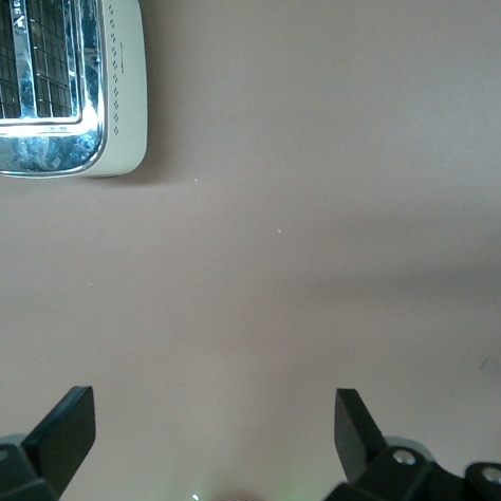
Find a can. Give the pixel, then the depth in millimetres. not in this picture
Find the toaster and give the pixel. x=48, y=86
